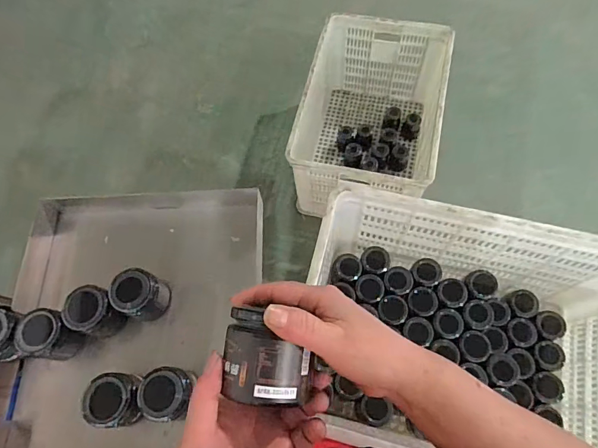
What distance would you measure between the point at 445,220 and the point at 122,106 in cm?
150.7

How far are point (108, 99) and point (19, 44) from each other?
47.7cm

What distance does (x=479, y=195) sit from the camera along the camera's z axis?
1859 mm

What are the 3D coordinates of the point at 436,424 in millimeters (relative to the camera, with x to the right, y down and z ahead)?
(102, 148, 294)

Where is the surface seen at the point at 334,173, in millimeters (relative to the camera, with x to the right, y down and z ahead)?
(102, -145, 1176)

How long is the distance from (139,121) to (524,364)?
161.5cm

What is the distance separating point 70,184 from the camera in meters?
1.59

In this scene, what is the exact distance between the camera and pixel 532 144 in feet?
5.26

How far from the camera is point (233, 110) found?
166.8 cm

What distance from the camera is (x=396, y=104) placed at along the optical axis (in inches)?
60.57

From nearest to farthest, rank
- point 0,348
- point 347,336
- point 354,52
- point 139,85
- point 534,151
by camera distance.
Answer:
point 347,336 < point 0,348 < point 354,52 < point 534,151 < point 139,85

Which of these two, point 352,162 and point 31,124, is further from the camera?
point 31,124

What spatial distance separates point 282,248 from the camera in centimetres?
137.0

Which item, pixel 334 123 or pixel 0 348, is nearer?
pixel 0 348

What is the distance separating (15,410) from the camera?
1.910 feet

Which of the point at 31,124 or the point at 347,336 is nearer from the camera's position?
the point at 347,336

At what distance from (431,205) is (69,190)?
1.42m

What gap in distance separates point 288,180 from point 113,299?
963mm

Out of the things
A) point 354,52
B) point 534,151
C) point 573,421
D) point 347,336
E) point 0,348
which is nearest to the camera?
point 347,336

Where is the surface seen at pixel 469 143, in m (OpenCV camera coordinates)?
(0.806, -0.377, 1.915)

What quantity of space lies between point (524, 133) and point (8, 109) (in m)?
2.10

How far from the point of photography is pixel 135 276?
0.58 meters

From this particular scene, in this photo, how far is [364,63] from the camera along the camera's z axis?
146.9 cm
